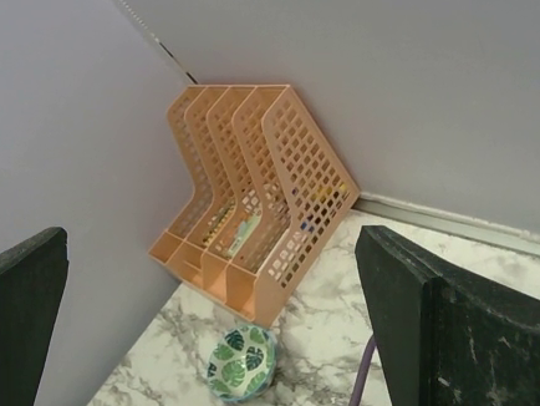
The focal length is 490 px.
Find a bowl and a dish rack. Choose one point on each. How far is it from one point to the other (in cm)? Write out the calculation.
Bowl: at (242, 361), depth ≈ 80.1 cm
Dish rack: at (261, 138), depth ≈ 85.4 cm
Offset across the image ≈ 37.0 cm
Depth offset = 85.4 - 80.1 = 5.3 cm
Straight-line distance = √(offset across the image² + depth offset²) = √(37.0² + 5.3²) = 37.4 cm
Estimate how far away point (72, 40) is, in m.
0.907
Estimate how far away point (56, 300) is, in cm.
13.9
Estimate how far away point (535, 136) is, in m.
0.552
